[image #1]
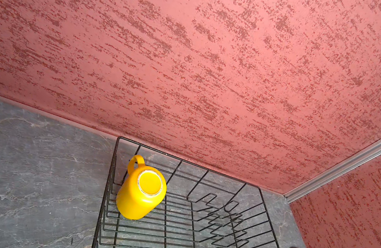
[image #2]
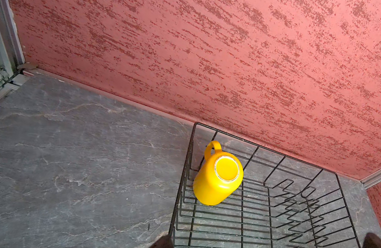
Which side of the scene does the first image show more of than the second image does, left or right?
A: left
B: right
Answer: B
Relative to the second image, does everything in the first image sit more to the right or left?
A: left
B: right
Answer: A
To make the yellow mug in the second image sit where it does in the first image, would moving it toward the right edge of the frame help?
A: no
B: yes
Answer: A
